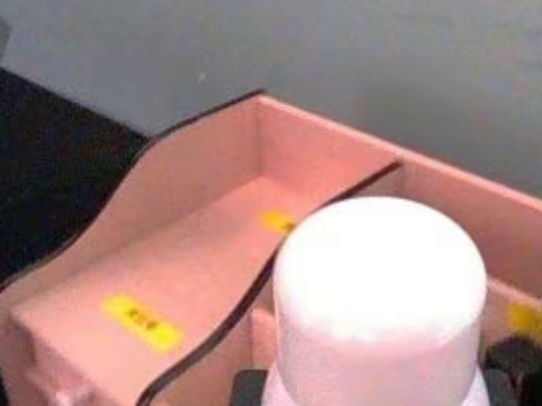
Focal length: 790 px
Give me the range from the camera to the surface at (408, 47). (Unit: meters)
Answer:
0.491 meters
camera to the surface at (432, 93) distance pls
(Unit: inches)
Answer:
19.4 inches
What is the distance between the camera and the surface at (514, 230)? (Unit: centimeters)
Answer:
36.9 centimeters
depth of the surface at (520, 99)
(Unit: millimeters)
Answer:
448 millimeters
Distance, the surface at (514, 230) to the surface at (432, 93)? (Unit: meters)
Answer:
0.149 meters
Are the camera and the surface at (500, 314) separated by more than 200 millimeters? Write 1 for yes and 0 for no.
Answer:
1
